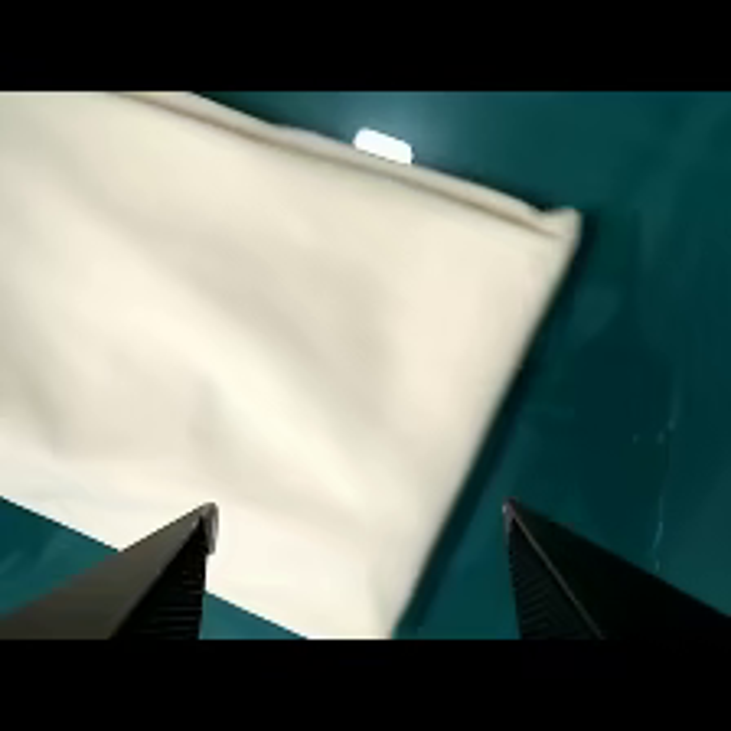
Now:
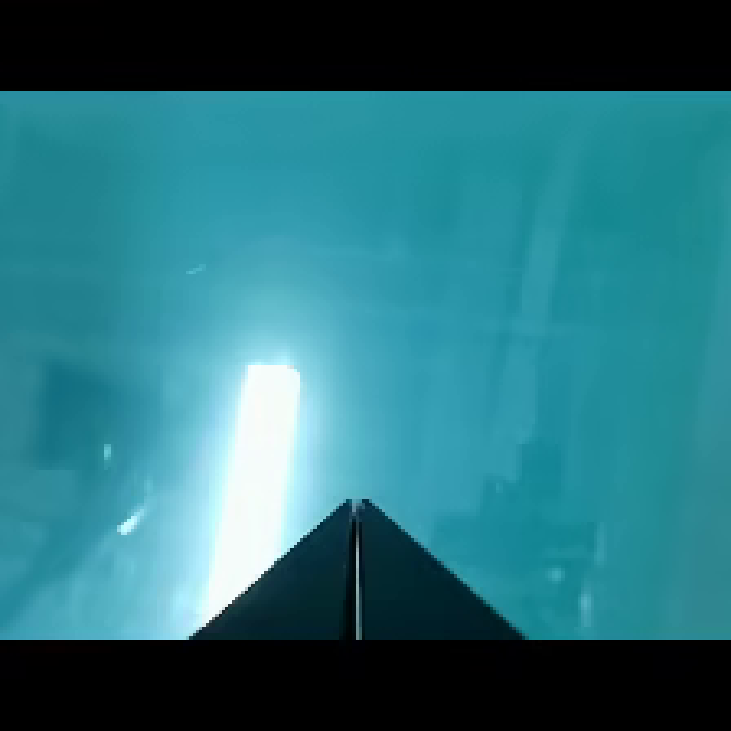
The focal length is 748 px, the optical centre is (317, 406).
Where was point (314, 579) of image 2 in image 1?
on the gripper
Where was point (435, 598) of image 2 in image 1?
on the gripper
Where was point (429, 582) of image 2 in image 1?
on the gripper
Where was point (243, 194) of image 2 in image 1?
out of view
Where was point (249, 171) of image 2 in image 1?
out of view
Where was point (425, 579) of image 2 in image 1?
on the gripper
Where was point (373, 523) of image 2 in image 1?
on the gripper
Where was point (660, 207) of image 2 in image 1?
out of view
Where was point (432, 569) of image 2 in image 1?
on the gripper
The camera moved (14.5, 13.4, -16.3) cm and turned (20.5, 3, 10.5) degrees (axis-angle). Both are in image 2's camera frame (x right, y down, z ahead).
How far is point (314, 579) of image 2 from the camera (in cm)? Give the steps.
Same point in image 1: it moves with the camera, so can't triangulate
Depth: about 12.5 cm
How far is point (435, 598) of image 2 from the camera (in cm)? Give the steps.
Same point in image 1: it moves with the camera, so can't triangulate
Depth: about 11.7 cm
